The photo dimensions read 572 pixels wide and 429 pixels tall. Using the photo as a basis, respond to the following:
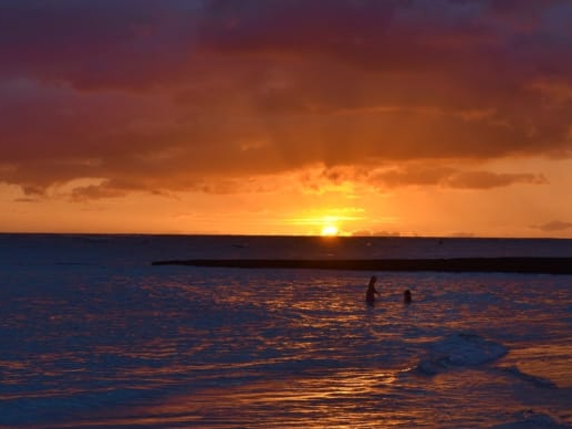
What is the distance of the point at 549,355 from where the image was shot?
2517cm

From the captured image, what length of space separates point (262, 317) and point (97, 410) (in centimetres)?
2310

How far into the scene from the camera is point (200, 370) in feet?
77.2

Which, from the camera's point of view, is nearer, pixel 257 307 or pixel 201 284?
pixel 257 307

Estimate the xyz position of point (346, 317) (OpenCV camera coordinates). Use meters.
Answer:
(2.96, 5.03, 40.15)

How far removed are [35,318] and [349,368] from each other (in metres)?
22.6

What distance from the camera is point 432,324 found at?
121 ft

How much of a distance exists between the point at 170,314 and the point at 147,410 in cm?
2533

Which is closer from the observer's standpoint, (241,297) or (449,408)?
(449,408)

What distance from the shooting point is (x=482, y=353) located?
2636 cm

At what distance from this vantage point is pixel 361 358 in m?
25.7

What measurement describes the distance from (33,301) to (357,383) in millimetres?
36409

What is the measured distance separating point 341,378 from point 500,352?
23.8 feet

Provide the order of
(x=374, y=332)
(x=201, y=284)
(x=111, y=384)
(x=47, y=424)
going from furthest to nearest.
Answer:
1. (x=201, y=284)
2. (x=374, y=332)
3. (x=111, y=384)
4. (x=47, y=424)

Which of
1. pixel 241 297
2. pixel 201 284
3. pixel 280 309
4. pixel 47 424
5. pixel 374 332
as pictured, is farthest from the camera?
pixel 201 284

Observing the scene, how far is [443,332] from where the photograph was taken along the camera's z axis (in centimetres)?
3382

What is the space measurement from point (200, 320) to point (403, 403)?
22.9 metres

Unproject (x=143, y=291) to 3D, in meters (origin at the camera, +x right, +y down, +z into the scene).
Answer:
(-10.83, 5.84, 62.11)

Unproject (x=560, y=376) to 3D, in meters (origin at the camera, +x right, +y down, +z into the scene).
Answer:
(6.78, 4.01, 20.59)

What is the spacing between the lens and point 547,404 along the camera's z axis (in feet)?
56.2

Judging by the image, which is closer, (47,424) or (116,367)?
(47,424)

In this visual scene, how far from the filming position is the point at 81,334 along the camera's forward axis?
110 ft

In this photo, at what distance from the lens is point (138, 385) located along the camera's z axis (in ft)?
69.5
